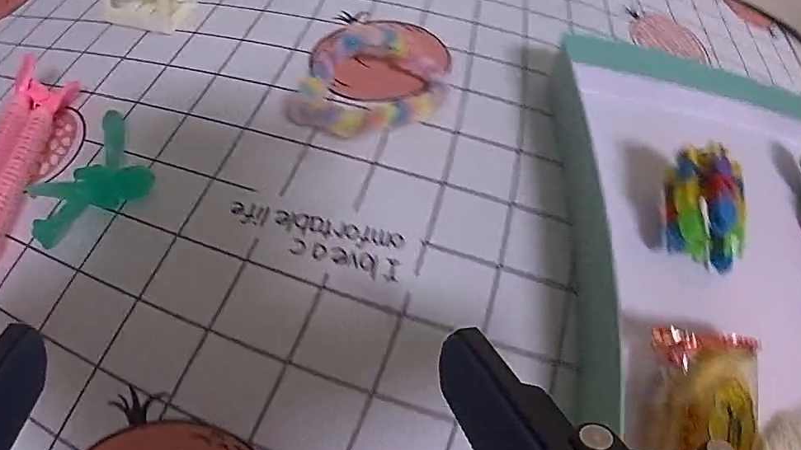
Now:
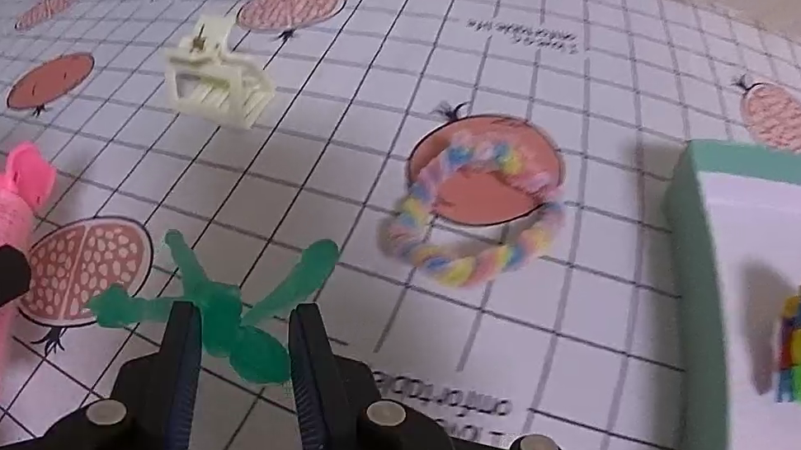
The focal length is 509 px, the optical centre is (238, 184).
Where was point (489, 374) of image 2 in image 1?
[383, 213]
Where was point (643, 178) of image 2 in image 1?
[527, 73]
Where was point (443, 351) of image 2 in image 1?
[340, 195]
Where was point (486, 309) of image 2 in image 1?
[379, 163]
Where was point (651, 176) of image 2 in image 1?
[534, 72]
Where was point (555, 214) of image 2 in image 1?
[439, 90]
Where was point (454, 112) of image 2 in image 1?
[355, 18]
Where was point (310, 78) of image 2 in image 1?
out of view
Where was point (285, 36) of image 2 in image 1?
out of view
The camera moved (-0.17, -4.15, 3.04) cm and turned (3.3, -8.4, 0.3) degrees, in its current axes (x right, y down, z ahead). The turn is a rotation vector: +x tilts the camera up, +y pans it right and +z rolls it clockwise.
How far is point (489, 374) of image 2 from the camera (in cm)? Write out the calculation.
Same point in image 1: (383, 213)
Lens distortion: too large to triangulate
Depth by eye ≈ 14.4 cm
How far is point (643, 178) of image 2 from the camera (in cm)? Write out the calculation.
Same point in image 1: (527, 73)
Lens distortion: too large to triangulate
Depth by eye ≈ 16.9 cm
